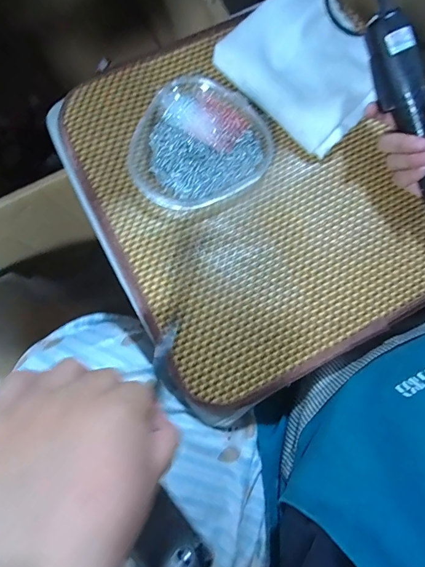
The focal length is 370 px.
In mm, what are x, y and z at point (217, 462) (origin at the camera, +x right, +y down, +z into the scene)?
(6, 168, 362)

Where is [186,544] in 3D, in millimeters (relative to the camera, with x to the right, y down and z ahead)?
(-13, 138, 209)

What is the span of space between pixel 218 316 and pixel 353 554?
207 mm

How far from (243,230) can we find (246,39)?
21.0cm

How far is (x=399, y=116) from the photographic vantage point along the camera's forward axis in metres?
0.325

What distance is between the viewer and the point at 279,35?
36.7 cm

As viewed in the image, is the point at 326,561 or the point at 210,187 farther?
the point at 210,187

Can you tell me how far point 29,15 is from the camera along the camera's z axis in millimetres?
839

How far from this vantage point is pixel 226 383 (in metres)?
0.356

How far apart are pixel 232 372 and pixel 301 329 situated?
0.259 feet

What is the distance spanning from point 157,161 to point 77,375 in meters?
0.248

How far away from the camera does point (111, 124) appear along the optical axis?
0.390 m

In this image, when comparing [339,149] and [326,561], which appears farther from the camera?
[339,149]

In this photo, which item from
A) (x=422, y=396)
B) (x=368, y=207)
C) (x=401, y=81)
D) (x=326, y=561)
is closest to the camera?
(x=326, y=561)

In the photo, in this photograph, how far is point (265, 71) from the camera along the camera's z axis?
0.375 m

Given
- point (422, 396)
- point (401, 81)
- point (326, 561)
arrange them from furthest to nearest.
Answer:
point (401, 81) > point (422, 396) > point (326, 561)

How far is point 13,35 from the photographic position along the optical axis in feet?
2.778

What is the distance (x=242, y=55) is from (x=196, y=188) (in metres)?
0.156

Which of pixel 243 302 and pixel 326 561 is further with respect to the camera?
pixel 243 302

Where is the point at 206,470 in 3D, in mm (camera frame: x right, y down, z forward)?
(-4, 174, 361)

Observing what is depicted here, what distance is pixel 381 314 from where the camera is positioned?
1.194 ft

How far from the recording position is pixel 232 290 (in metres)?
0.370

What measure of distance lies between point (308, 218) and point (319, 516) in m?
0.260
